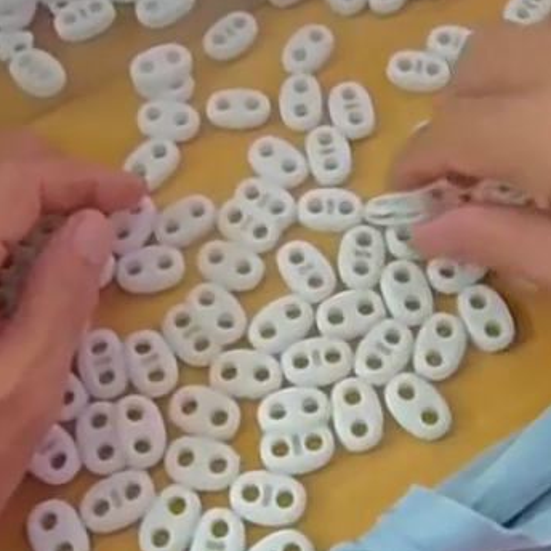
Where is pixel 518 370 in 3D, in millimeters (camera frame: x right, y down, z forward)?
(77, 30, 311)

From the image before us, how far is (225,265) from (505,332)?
9.3 cm

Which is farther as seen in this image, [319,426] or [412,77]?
[412,77]

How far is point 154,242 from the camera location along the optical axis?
1.084 ft

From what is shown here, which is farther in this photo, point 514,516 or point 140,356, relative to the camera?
point 140,356

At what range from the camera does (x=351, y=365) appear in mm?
310

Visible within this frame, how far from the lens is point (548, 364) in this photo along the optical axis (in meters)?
0.31

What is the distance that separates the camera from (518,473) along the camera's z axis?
0.915ft

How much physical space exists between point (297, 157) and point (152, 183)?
0.05 m

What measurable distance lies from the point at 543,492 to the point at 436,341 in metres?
0.06

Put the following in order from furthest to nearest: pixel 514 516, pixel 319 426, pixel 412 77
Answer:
pixel 412 77, pixel 319 426, pixel 514 516

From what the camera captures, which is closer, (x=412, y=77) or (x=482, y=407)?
(x=482, y=407)

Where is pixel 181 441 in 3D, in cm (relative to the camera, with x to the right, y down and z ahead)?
(-2.9, 5.1, 30.4)

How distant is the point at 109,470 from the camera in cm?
30.1

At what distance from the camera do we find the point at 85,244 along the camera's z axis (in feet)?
0.99

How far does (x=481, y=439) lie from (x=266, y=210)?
0.335ft

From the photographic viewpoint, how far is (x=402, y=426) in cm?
30.2

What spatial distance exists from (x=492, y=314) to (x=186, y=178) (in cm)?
11.3

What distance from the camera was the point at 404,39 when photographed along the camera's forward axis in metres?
0.37

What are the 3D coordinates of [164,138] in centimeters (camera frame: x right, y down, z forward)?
(-3.9, -4.8, 34.5)

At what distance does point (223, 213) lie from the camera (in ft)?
1.09

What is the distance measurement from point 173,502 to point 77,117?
15.1 cm

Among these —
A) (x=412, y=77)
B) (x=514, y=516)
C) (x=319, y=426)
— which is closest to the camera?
(x=514, y=516)
